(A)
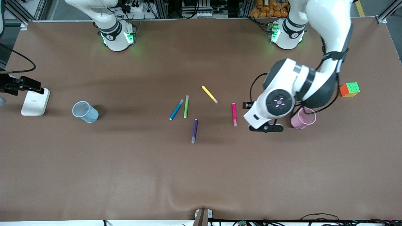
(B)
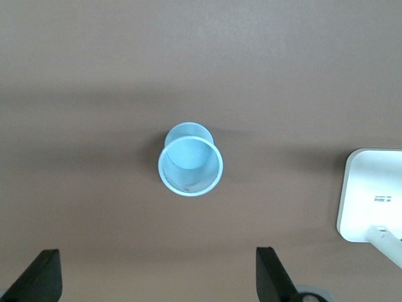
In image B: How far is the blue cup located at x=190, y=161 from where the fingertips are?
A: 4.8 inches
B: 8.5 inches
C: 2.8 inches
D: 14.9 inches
D: 14.9 inches

